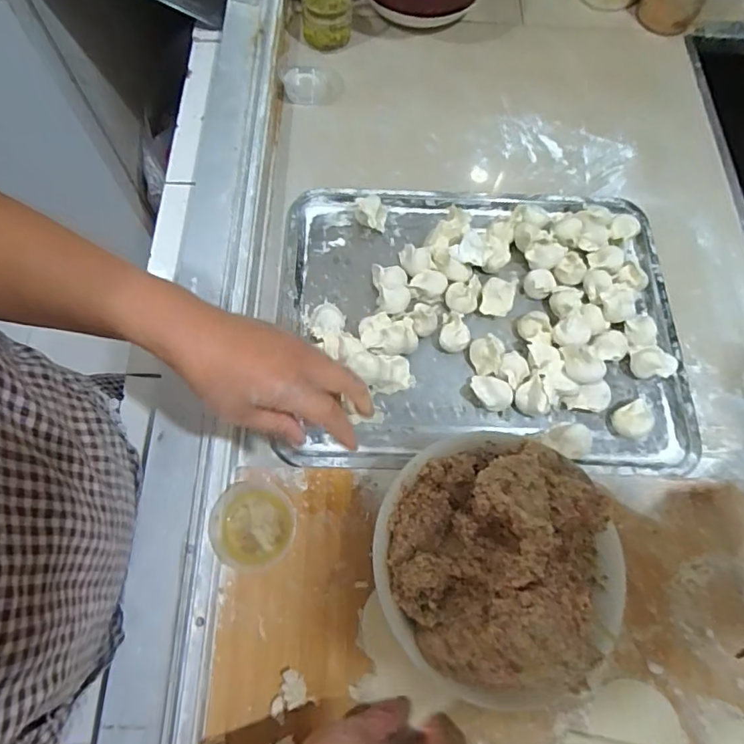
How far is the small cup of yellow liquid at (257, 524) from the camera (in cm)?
46.2
